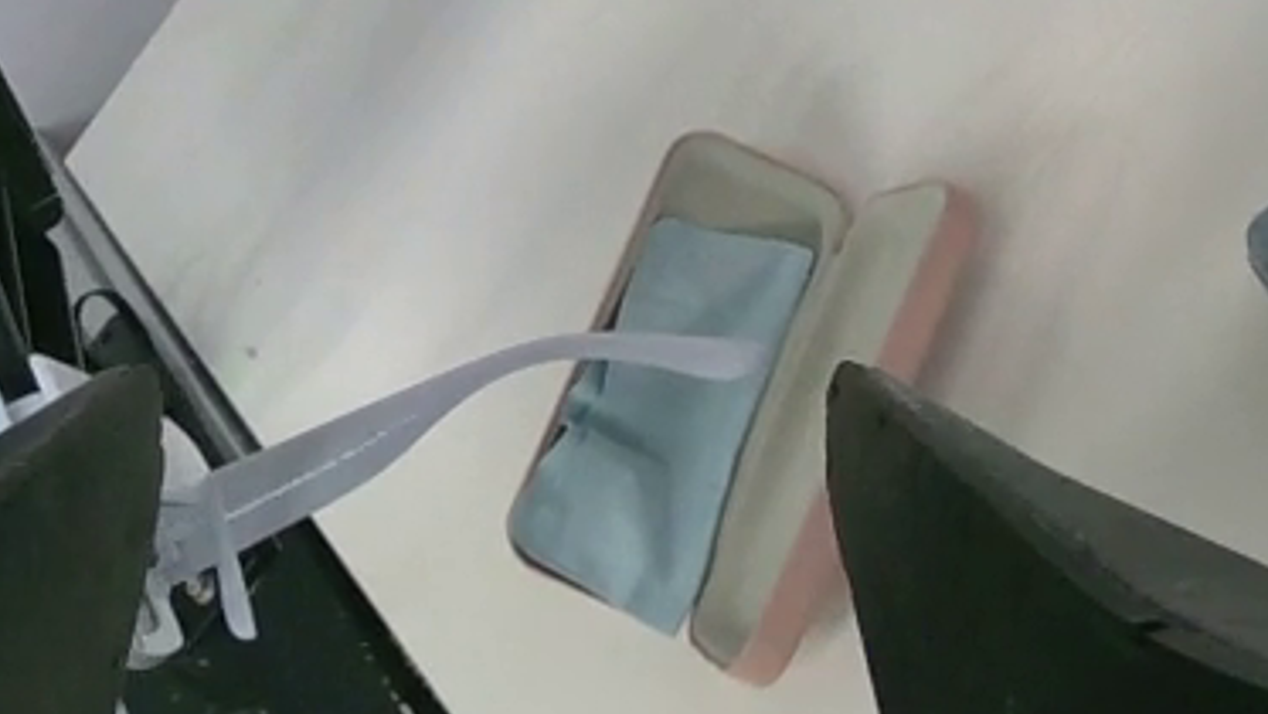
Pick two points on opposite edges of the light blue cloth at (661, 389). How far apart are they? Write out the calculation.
True span ≈ 13.0 cm
Edges: (592, 588), (717, 232)
Span in the image = √((717 - 592)² + (588 - 232)²) = 377 px
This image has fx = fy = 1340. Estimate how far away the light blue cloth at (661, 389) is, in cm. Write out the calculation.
Distance from the camera = focal length × true span / span in the image = 1340 × 13.0 / 377 = 46.2 cm
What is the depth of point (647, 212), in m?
0.472
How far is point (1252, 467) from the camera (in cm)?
36.7
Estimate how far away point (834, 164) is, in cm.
49.1
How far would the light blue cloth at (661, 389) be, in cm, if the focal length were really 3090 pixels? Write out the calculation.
Distance from the camera = focal length × true span / span in the image = 3090 × 13.0 / 377 = 106.6 cm
